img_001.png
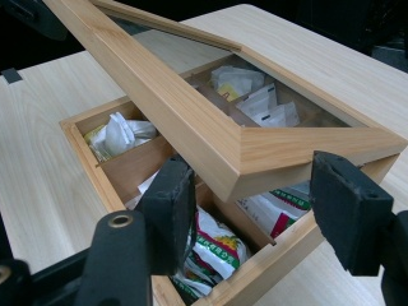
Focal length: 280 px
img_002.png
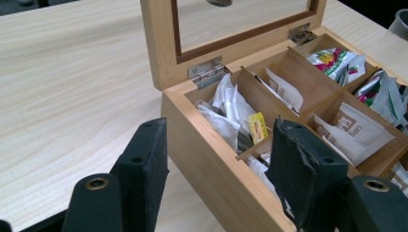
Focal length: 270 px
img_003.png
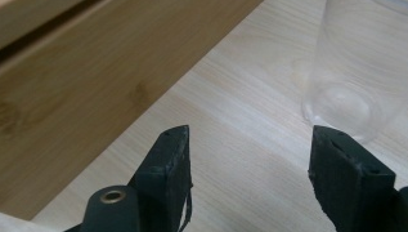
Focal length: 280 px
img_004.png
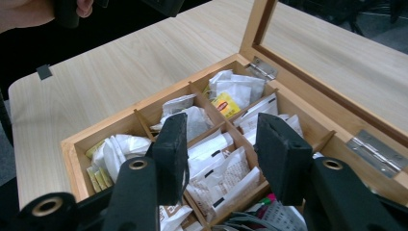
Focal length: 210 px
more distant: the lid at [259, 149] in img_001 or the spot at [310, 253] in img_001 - the spot at [310, 253] in img_001
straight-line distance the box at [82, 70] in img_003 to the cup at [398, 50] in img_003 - 12.1 cm
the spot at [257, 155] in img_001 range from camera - 8.9 cm
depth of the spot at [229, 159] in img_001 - 8.0 cm
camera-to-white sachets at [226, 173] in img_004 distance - 18.4 cm
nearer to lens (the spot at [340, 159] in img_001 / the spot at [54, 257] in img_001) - the spot at [340, 159] in img_001
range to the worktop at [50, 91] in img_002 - 28.4 cm
